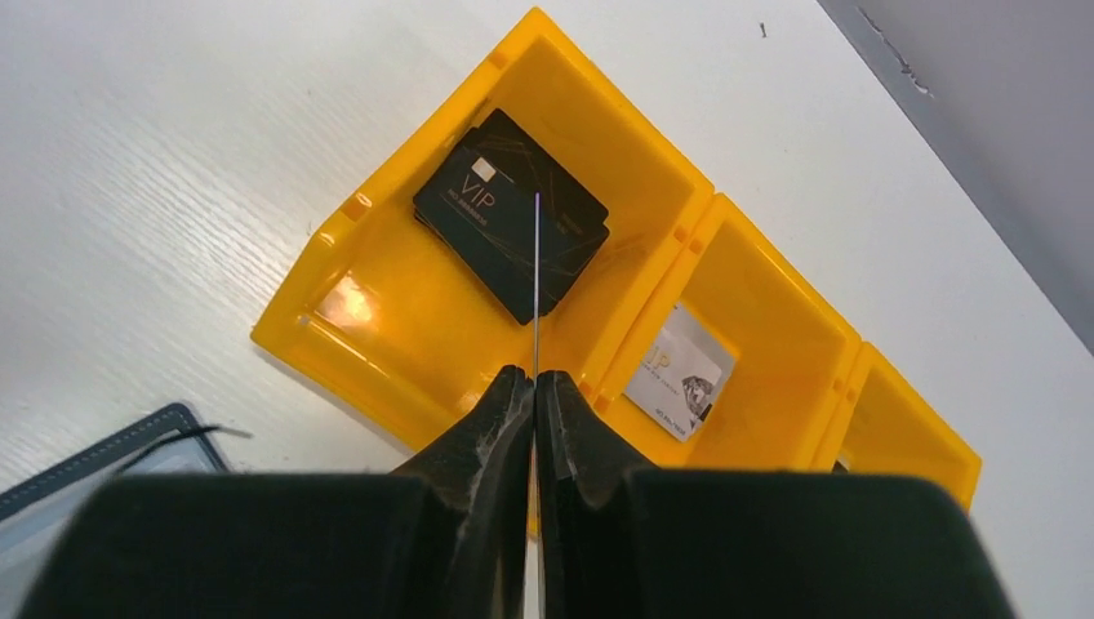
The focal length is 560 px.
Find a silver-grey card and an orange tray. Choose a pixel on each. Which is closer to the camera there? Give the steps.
Silver-grey card: at (680, 374), depth ≈ 33.5 cm
Orange tray: at (303, 329), depth ≈ 22.2 cm
Comparison: 22.2 < 33.5
Closer: orange tray
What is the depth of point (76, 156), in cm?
23.3
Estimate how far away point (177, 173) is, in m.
0.247
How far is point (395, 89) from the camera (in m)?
0.292
